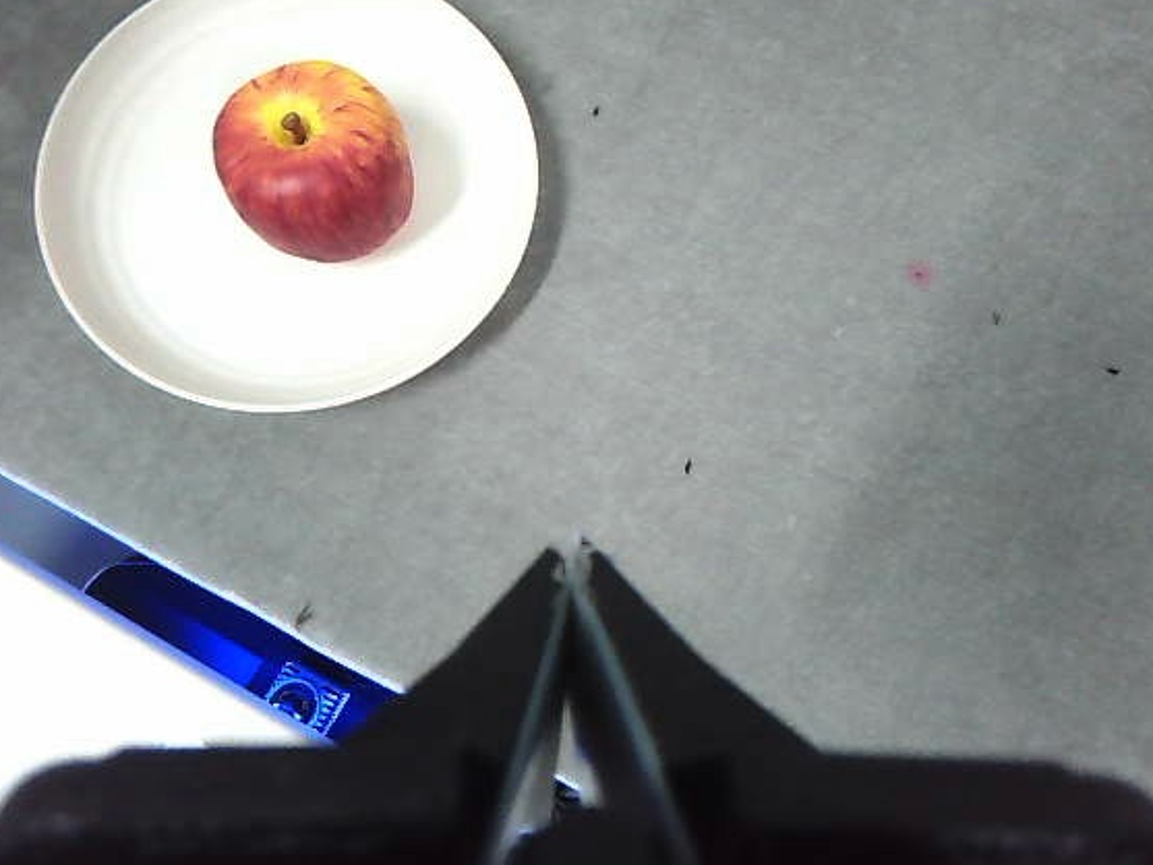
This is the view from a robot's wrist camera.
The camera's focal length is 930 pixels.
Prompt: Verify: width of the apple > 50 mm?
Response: yes

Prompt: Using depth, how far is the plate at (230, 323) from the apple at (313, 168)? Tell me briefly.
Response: About 85 mm apart.

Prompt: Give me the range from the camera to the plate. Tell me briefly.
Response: 382 mm or so.

